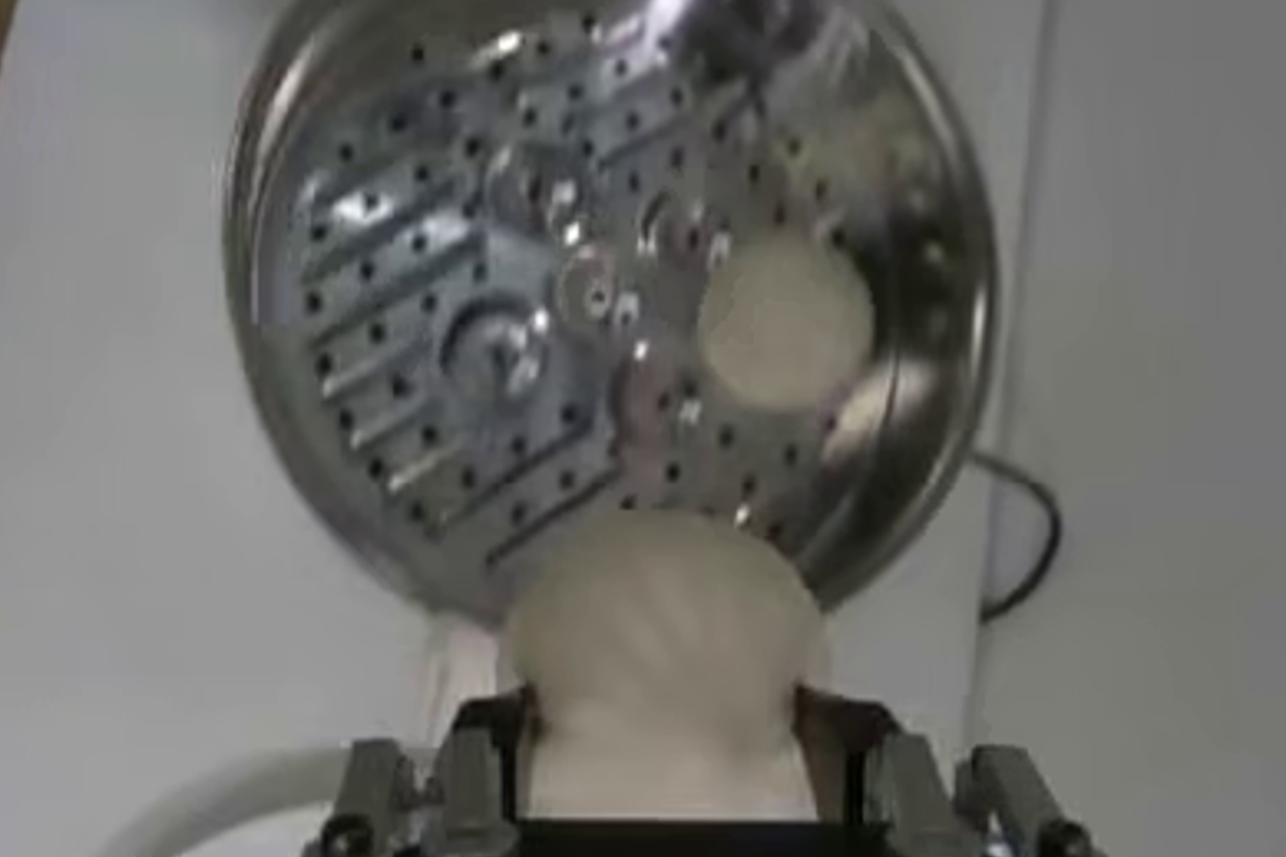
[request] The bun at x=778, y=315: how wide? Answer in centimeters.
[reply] 7.4 cm
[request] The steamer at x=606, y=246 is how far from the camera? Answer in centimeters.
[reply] 46.6 cm
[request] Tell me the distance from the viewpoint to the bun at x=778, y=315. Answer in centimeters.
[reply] 45.2 cm
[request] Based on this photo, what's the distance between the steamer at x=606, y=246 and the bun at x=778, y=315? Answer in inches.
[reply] 3.1 in
